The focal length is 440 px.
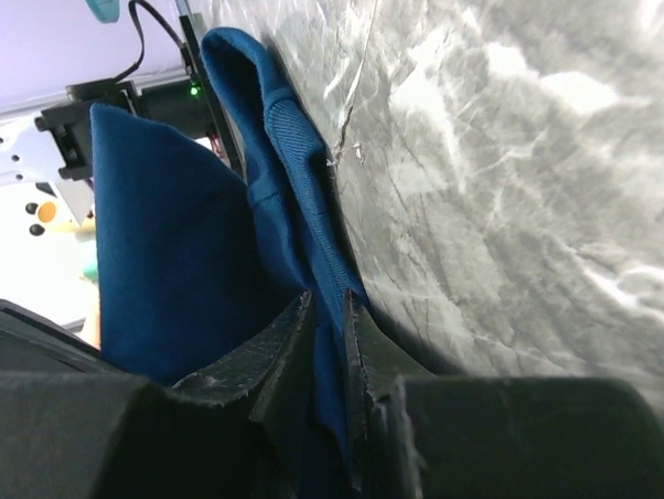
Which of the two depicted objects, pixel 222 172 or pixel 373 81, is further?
pixel 222 172

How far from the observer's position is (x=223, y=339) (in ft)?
0.557

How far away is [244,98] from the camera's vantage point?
168mm

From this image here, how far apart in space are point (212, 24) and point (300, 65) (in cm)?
21.3

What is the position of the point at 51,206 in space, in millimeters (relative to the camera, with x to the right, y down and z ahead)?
(-1584, -240, 2465)

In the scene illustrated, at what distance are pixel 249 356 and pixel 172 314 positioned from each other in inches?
3.41

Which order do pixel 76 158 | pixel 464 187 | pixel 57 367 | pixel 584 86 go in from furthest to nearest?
1. pixel 76 158
2. pixel 57 367
3. pixel 464 187
4. pixel 584 86

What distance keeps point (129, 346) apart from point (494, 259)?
13.9 centimetres

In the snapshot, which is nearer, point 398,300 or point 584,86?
point 584,86

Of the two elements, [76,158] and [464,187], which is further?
[76,158]

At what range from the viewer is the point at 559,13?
4.1 centimetres

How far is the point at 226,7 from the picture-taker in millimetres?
223

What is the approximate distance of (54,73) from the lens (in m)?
0.658

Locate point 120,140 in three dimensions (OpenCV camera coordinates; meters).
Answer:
(-0.088, -0.045, 0.182)

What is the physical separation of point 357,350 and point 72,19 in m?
0.752

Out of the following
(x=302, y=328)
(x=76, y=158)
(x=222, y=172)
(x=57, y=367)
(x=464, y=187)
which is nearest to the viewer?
(x=464, y=187)

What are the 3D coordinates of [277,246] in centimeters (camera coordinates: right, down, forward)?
(-2.1, -0.1, 17.1)

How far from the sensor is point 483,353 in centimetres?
7.7

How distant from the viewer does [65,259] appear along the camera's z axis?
256.1 centimetres

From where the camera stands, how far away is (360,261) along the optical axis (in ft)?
0.439

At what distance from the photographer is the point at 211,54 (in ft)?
0.543

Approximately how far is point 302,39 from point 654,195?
0.105m

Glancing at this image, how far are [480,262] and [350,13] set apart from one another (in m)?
0.056
